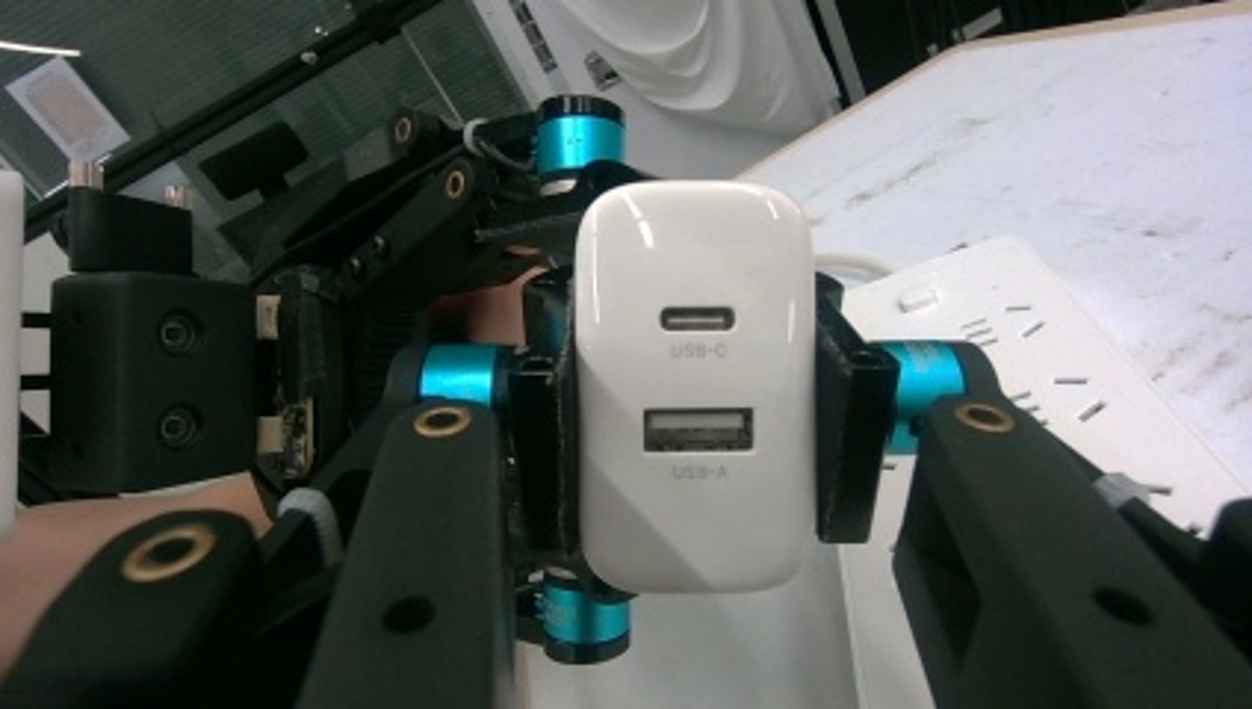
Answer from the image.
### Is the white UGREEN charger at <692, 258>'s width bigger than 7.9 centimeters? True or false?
false

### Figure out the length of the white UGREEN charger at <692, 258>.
roughly 5.6 centimeters

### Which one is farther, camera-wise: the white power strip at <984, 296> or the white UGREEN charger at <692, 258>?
the white power strip

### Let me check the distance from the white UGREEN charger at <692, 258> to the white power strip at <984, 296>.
roughly 18.3 centimeters

